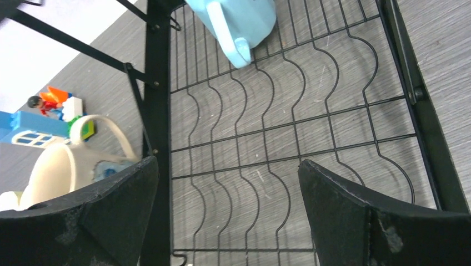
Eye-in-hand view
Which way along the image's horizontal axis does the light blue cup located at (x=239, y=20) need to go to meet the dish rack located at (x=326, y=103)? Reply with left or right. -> right
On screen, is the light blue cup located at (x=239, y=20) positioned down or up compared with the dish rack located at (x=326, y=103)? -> up
